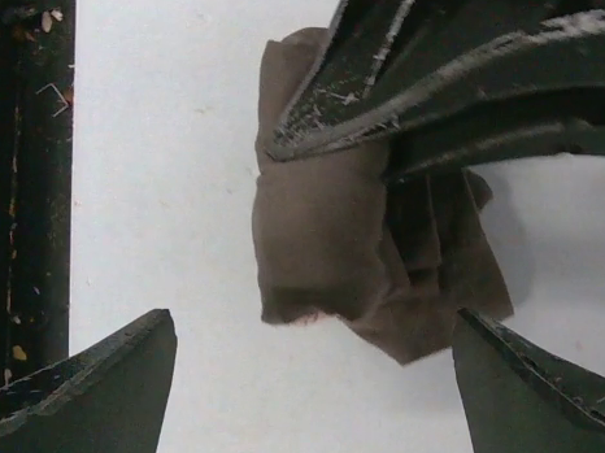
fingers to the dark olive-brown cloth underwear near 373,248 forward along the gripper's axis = 0.9 in
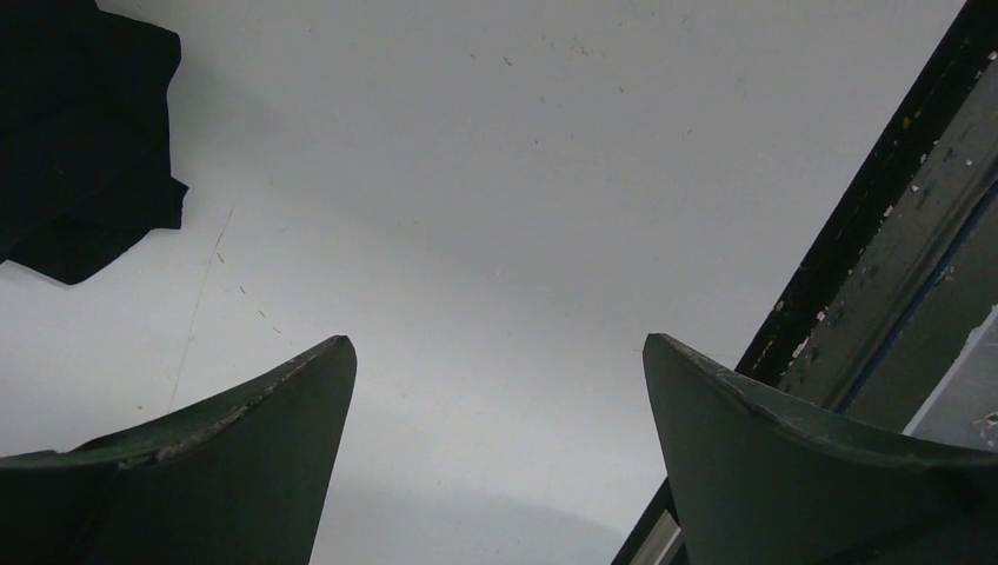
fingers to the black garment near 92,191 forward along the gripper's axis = 3.4 in
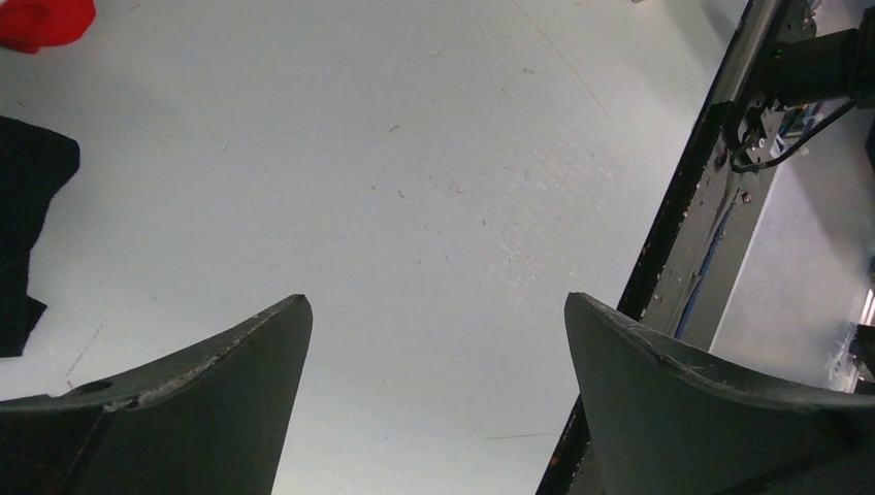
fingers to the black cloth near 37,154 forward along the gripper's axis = 1.8 in
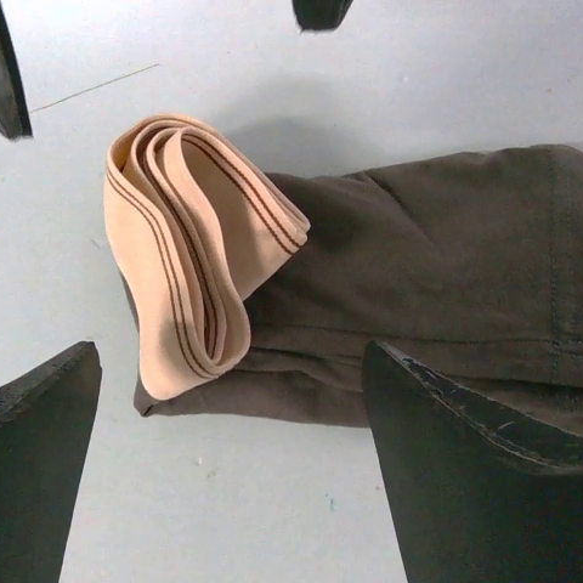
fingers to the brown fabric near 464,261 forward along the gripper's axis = 1.7 in
